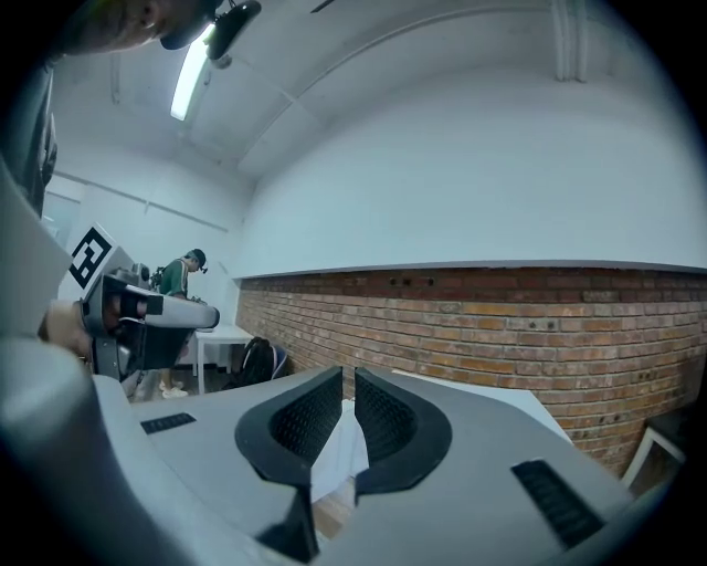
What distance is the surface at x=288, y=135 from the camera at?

The surface at x=288, y=135 is at a depth of 1.55m.

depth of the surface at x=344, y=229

From the lens, the surface at x=344, y=229 is about 0.97m away.

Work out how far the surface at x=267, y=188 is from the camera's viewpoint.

In this image, the depth of the surface at x=267, y=188 is roughly 1.96m.

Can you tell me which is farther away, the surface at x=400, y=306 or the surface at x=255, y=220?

Depth comparison of the surface at x=400, y=306 and the surface at x=255, y=220: the farther is the surface at x=255, y=220.

